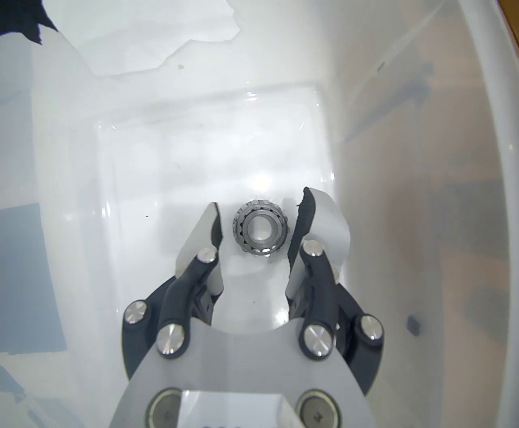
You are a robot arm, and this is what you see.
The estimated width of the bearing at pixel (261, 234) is 3.5 centimetres.
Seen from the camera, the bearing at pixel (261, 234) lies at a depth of 12.7 centimetres.
